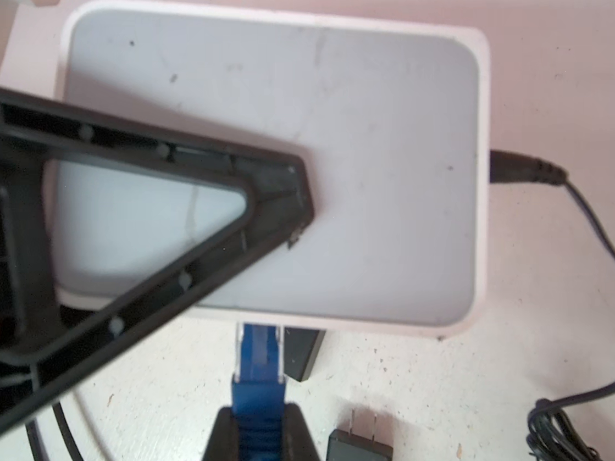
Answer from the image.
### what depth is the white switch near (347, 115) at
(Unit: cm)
~9.0 centimetres.

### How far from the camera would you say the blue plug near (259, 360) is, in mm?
~91 millimetres.

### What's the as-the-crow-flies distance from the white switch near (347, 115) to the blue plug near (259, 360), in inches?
~2.4 inches.

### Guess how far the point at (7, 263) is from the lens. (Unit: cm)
~6.6 centimetres.

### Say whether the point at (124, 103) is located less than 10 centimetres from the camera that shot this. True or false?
True.

